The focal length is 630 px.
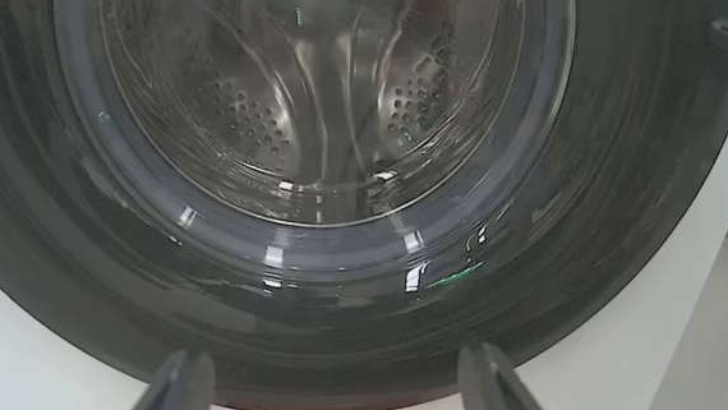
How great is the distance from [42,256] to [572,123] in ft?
1.11

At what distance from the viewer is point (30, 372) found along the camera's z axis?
1.491 ft

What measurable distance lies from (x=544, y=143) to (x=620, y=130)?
0.05m

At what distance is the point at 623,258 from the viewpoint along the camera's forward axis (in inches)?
15.86

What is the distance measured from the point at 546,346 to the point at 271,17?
285mm

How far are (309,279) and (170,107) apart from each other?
0.15 metres

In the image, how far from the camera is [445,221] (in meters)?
0.46

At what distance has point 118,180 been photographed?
41.8 centimetres

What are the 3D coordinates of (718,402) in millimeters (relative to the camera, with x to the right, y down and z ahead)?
(502, 278, 846)

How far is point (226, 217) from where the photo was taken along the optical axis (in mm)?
454

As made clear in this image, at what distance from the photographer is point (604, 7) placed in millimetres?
360

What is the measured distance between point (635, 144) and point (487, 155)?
9.7cm

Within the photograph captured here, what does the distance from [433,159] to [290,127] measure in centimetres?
10.2

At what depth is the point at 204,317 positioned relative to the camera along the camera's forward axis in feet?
1.38

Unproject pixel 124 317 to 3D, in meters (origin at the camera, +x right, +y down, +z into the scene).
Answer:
(-0.158, 0.075, 0.406)

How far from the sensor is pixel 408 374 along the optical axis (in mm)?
436

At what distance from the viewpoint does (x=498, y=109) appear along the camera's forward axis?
427 millimetres

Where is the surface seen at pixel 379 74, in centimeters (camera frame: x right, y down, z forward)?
(1.1, -8.3, 42.6)
